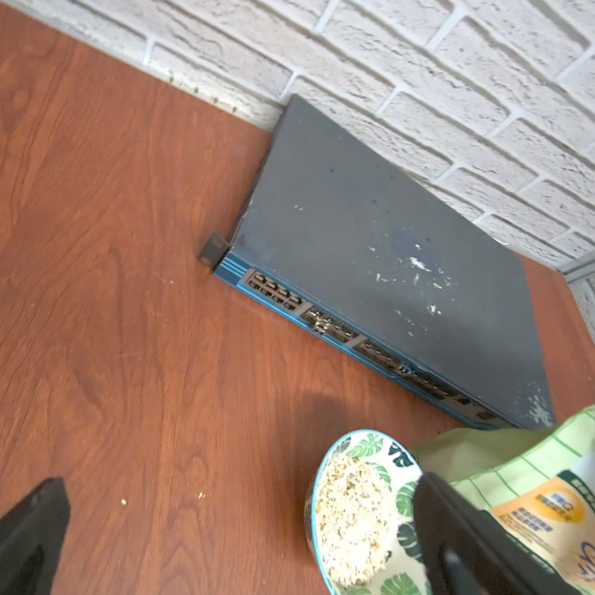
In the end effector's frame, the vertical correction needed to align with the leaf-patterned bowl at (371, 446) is 16.0 cm down.
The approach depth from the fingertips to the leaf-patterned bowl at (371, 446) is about 14.8 cm.
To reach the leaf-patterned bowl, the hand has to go right.
